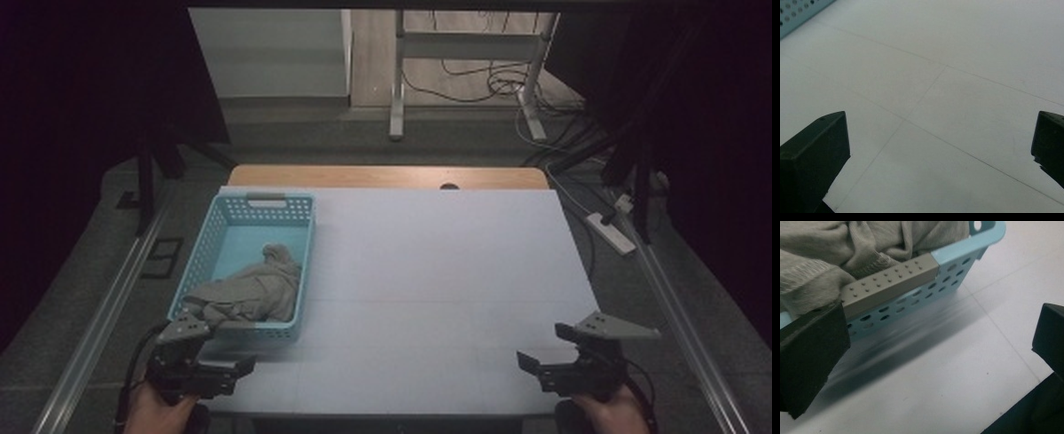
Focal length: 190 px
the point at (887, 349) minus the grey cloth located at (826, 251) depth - 77 mm
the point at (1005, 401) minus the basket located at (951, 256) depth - 51 mm
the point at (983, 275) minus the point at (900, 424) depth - 68 mm
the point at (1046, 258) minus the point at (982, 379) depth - 70 mm
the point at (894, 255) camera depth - 115 mm
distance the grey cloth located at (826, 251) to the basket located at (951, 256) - 67 mm
